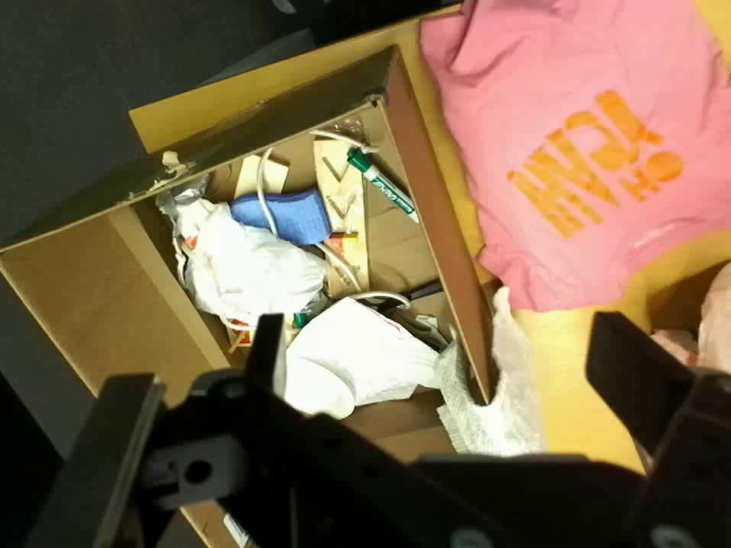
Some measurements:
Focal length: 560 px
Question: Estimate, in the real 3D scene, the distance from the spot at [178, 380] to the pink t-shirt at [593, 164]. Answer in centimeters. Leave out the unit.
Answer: 54.0

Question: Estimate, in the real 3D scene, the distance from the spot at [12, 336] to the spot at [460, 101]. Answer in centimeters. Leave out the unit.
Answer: 197.0

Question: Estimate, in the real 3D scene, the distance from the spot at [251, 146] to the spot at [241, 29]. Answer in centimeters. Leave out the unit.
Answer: 106.9

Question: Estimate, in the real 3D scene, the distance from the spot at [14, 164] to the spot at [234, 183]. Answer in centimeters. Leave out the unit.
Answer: 129.9

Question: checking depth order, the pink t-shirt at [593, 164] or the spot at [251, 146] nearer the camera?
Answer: spot at [251, 146]

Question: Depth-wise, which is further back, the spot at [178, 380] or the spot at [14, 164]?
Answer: spot at [14, 164]

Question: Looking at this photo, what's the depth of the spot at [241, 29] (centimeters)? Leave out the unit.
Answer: 135.3

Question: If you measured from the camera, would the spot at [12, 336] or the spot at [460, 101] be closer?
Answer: spot at [460, 101]

